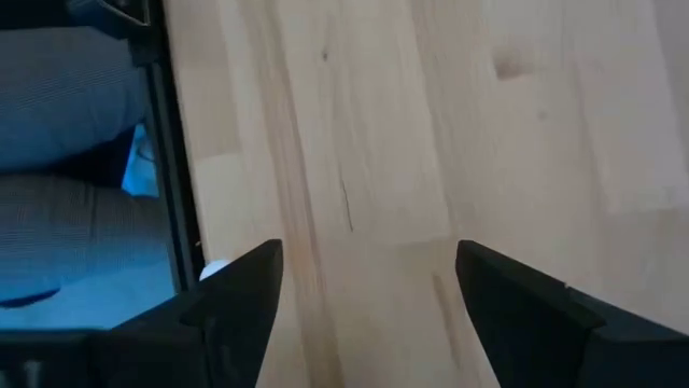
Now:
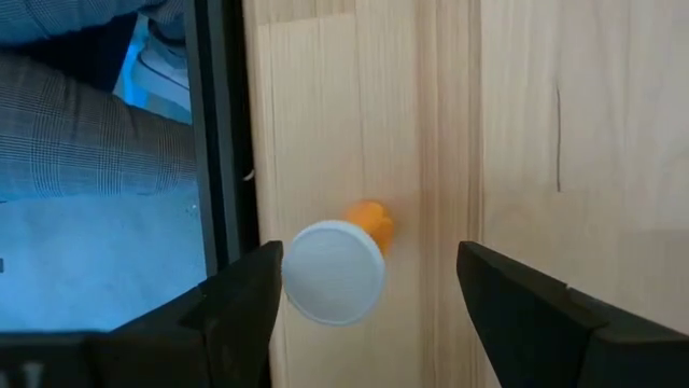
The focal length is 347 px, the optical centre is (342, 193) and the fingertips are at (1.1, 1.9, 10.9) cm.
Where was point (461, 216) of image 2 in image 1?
[308, 250]
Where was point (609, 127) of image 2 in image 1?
[368, 198]
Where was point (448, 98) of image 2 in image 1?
[293, 192]
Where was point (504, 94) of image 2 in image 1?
[319, 188]
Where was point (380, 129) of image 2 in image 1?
[261, 211]
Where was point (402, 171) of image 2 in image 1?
[276, 231]
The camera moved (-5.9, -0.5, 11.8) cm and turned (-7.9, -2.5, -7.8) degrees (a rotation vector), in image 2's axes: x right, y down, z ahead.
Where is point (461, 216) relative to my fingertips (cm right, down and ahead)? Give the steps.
Match in image 1: (308, 250)
Lens distortion: small
With the camera's turn undone = (308, 250) rotated by (7.9, 2.5, 7.8) degrees = (319, 198)
Shift in x = 319 - 461 = -142 px
Pixels from centre = 319 - 342 = -23 px
Depth = (focal length × move right - pixels from centre × move ahead) / shift = (347 × (-5.9) - (-23) × 11.8) / (-142) = (-2047.3 - (-271.4)) / (-142) = -1775.9 / (-142) = 12.5 cm
Right of the camera = (x - centre x) × depth / focal length = (461 - 342) × 12.5 / 347 = 4.3 cm
Down from the camera = (y - centre y) × depth / focal length = (216 - 193) × 12.5 / 347 = 0.8 cm
From the fingertips = (right, down, depth) - fingertips = (4.3, 0.8, 12.5) - (1.1, 1.9, 10.9) = (3.2, -1.1, 1.6) cm
Between the fingers? no
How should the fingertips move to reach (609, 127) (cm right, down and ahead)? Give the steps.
Match in image 1: (368, 198)
Lens distortion: small
With the camera's turn undone = (368, 198) rotated by (7.9, 2.5, 7.8) degrees = (386, 155)
Shift in x = 386 - 609 = -223 px
Pixels from centre = 386 - 342 = 44 px
Depth = (focal length × move right - pixels from centre × move ahead) / shift = (347 × (-5.9) - 44 × 11.8) / (-223) = (-2047.3 - 519.2) / (-223) = -2566.5 / (-223) = 11.5 cm
Right of the camera ≈ 9.0 cm
Down from the camera ≈ -2.2 cm
From the fingertips = (right, down, depth) - fingertips = (9.0, -2.2, 11.5) - (1.1, 1.9, 10.9) = (7.9, -4.1, 0.6) cm
Between the fingers? no
